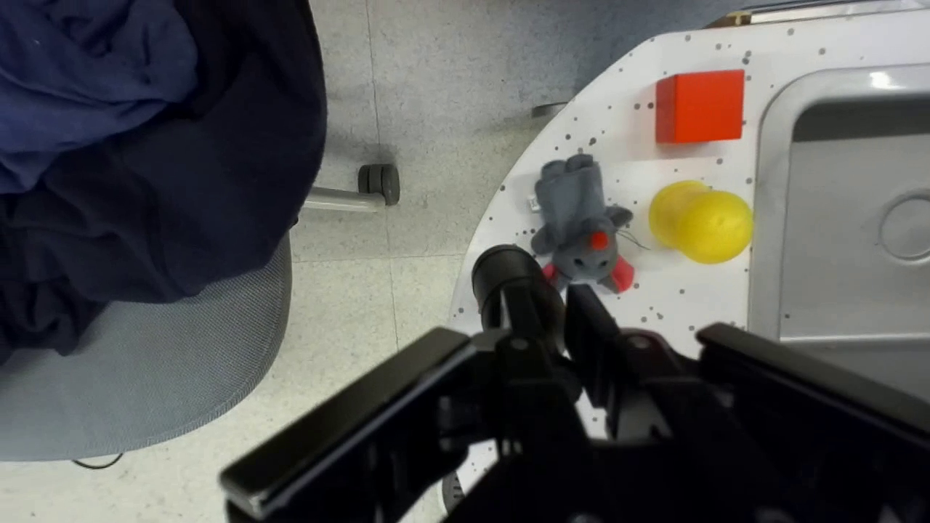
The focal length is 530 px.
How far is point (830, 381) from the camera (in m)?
0.103
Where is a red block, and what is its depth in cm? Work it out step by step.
Location: (702, 106)
Endpoints: (655, 106), (742, 106)
Apparent span = 742 − 655 = 87 px
True span ≈ 3.6 cm
Depth = focal length × true span / apparent span = 530 × 3.6 / 87 = 21.9 cm
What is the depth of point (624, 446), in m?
0.096
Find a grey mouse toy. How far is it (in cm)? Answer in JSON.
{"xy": [577, 211], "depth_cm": 24.6}
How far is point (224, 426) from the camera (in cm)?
91.8
